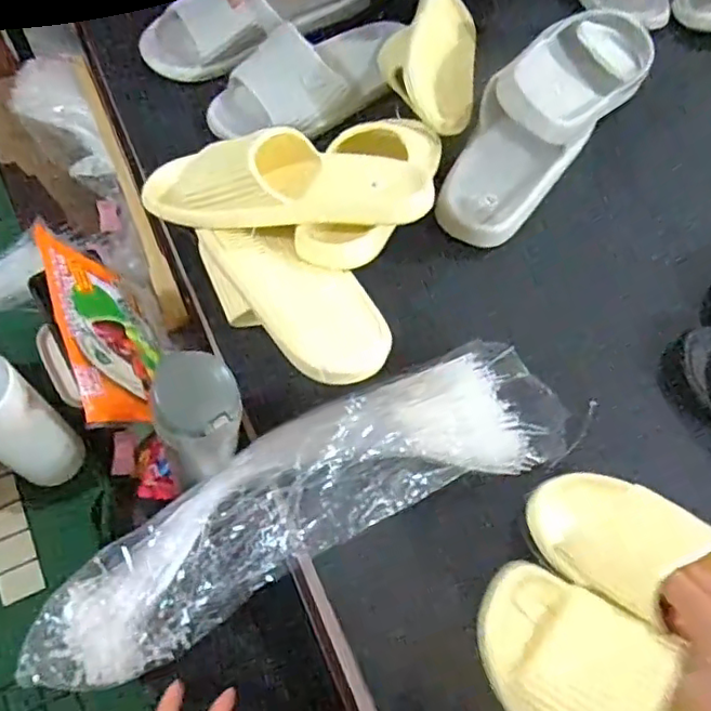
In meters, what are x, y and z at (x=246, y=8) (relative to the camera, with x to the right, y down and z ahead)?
(-0.120, -0.382, 0.726)

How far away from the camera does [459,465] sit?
0.539m

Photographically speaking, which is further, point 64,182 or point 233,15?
point 64,182

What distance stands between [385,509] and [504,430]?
11.9 cm

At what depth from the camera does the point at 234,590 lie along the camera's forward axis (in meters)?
0.532

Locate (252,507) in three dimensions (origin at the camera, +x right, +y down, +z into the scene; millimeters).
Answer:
(-86, 126, 546)

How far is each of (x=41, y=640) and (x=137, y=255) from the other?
0.410 m

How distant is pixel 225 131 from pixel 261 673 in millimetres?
547

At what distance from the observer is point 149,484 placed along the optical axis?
25.36 inches

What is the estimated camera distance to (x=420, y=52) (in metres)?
0.652

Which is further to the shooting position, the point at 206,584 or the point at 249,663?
the point at 249,663

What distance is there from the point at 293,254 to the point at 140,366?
166 mm

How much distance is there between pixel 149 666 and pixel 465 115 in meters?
0.605

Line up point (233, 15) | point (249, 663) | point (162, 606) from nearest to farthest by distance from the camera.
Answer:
point (162, 606) < point (249, 663) < point (233, 15)

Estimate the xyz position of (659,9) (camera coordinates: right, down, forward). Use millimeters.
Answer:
(381, -433, 829)

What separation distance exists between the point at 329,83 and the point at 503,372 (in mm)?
382

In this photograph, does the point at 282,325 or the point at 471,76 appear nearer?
the point at 282,325

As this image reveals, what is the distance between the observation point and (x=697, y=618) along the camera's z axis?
0.421 m

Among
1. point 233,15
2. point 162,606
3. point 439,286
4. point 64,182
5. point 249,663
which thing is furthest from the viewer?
point 64,182

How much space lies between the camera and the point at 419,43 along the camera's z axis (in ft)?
2.145

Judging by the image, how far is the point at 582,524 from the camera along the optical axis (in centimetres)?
52.4

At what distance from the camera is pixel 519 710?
43.5 centimetres

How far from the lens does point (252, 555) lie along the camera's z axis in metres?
0.535
